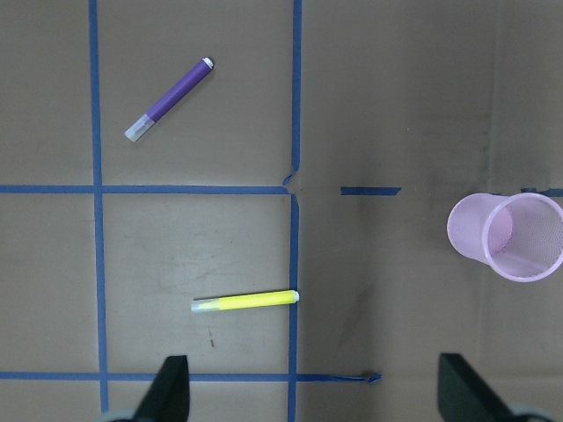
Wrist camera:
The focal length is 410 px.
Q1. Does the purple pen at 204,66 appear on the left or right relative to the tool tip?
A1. Left

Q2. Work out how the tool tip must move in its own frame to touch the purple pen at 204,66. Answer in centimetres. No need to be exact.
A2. 10 cm left, then 19 cm up, then 34 cm forward

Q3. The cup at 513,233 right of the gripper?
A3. Yes

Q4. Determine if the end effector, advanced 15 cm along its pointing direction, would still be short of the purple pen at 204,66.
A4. Yes

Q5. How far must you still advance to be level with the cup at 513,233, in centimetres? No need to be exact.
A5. About 34 cm

